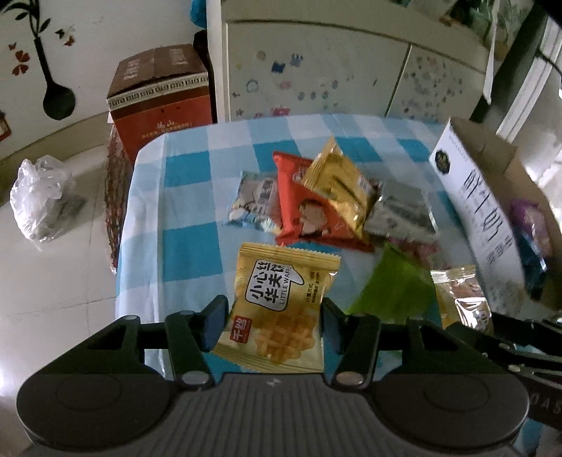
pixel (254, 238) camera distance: 0.242 m
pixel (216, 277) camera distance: 0.220 m
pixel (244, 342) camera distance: 0.138 m
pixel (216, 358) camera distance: 0.182 m
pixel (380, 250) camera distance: 0.233 m
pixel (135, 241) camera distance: 0.234 m
